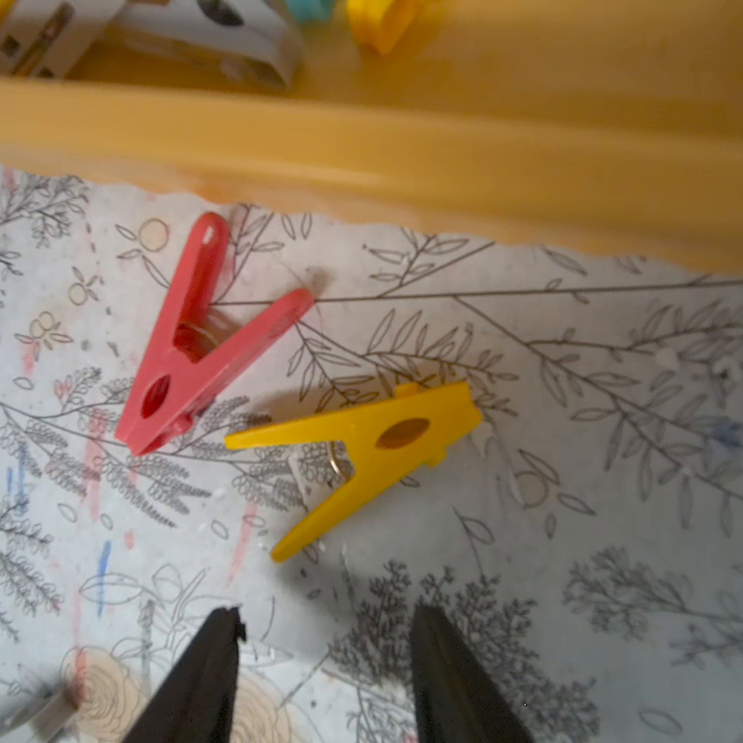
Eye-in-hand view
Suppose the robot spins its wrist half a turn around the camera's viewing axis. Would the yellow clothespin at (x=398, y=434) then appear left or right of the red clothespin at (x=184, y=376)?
left

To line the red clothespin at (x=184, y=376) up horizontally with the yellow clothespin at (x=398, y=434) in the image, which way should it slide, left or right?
right

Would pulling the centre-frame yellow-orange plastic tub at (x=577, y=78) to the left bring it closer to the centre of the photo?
yes

